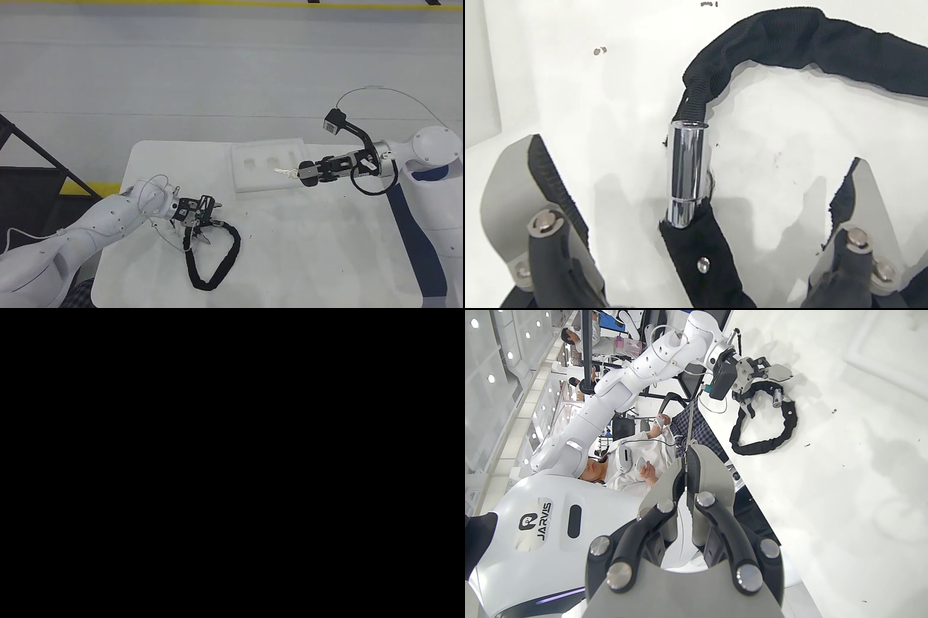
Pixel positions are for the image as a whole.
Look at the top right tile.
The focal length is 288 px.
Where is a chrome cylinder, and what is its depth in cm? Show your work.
Position in the image: (687, 171)
Opposite edges: (689, 121), (689, 223)
Apparent size = 223 - 121 = 102 px
Actual size: about 4.8 cm
Distance = focal length * actual size / apparent size = 288 * 4.8 / 102 = 13.6 cm
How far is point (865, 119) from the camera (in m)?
0.161
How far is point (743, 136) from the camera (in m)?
0.167
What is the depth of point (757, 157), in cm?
16.3
